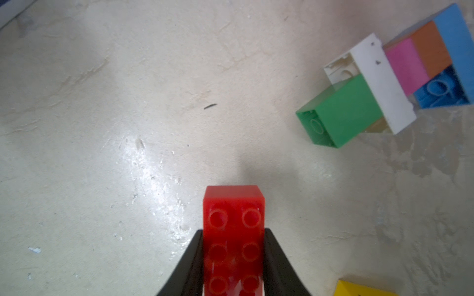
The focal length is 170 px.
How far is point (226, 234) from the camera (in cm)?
8.5
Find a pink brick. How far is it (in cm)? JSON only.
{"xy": [402, 54], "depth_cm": 11.2}
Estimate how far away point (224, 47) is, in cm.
13.5
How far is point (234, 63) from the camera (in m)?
0.136
